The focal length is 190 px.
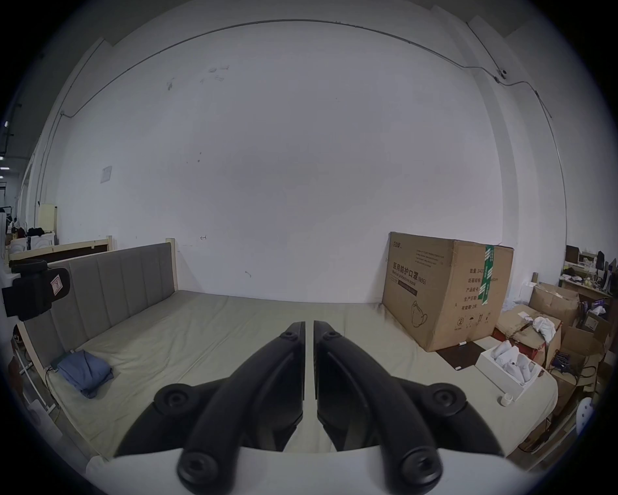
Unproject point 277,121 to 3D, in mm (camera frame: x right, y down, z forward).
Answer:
(-212, -859, 1071)

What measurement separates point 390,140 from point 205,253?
1.518 metres

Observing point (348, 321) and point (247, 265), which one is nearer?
point (348, 321)

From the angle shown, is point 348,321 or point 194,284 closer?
point 348,321

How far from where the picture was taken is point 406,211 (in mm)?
1154

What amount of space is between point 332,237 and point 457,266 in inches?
29.48

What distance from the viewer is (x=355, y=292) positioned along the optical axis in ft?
3.970

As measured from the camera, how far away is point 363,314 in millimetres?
1026

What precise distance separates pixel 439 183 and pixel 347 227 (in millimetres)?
812

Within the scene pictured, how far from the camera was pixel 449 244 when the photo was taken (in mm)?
598

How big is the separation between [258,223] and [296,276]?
0.423 meters

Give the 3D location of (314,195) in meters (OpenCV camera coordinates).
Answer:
(0.034, -0.326, 1.135)

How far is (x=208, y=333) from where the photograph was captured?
69.9 centimetres

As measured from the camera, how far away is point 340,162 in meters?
1.114

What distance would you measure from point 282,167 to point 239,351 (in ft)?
3.427

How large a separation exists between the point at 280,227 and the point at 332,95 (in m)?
1.045

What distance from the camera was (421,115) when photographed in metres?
1.054

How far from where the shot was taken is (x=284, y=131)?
1081 mm

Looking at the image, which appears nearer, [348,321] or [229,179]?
[348,321]

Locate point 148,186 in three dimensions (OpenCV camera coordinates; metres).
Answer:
(-1.287, -0.492, 1.071)

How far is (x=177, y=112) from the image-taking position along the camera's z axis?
1012mm
